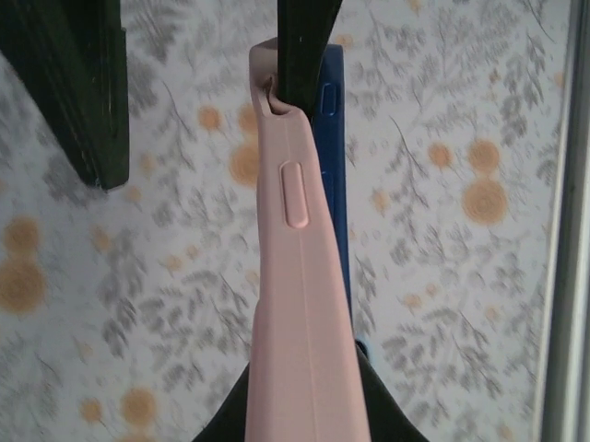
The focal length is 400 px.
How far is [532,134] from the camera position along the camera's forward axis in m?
0.350

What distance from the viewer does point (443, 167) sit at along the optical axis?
0.346 m

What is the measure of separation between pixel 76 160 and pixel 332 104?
0.071m

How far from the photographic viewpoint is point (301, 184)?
0.072m

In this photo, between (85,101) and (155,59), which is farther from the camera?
(155,59)

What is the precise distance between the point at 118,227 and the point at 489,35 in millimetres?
371

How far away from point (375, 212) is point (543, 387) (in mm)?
203

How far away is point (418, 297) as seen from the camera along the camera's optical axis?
0.334 metres

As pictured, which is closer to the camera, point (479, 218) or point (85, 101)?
point (85, 101)

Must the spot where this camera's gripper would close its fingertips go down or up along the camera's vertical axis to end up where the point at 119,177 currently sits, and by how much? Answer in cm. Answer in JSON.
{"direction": "up", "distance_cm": 4.8}

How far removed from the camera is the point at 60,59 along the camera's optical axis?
95 millimetres

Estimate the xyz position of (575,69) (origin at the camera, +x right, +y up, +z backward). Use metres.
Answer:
(0.256, 0.138, -0.357)

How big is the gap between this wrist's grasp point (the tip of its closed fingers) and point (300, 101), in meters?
0.063

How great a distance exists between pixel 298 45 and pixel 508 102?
332mm

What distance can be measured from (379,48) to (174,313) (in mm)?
291

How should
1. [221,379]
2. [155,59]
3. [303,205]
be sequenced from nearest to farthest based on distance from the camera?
[303,205] → [221,379] → [155,59]

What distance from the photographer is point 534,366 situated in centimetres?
33.0

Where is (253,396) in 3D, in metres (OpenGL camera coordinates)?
(-0.006, -0.023, -0.053)

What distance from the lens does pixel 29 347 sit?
1.070ft

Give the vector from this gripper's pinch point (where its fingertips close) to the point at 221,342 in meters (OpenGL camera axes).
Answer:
(-0.063, -0.065, -0.233)

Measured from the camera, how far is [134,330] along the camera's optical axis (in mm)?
329

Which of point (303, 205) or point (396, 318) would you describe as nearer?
point (303, 205)

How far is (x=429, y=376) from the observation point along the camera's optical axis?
0.328 metres

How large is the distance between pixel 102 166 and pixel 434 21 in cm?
34.8

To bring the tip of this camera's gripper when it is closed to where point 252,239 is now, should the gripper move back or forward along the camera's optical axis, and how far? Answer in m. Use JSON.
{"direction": "forward", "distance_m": 0.242}

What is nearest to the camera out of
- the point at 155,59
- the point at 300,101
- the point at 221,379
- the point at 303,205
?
the point at 303,205

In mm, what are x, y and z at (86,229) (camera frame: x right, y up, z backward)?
(-176, -7, -336)
